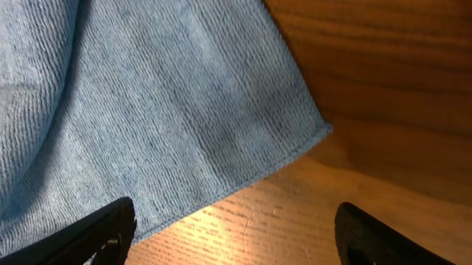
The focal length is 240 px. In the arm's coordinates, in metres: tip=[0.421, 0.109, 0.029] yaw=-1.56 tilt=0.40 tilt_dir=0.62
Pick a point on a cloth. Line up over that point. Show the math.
Cloth: at (158, 109)
Where the gripper would land: (250, 188)
Gap right in the image ≈ -0.054 m
Gap up in the image ≈ 0.044 m
Image right, in the arm's axes = (cos(yaw), sin(yaw)) = (cos(-1.56), sin(-1.56)) = (0.011, -1.000)
Image up, in the arm's axes = (-sin(yaw), cos(yaw)) = (1.000, 0.011)
Move = gap right × image right + gap up × image up = -0.054 × (0.011, -1.000) + 0.044 × (1.000, 0.011) = (0.043, 0.054) m
Target = tip + move = (0.421, 0.109) + (0.043, 0.054) = (0.464, 0.163) m
Length of the move = √(0.043² + 0.054²) = 0.069 m
Lined up to begin with (within 0.02 m)? 0.069 ≥ 0.02, so no
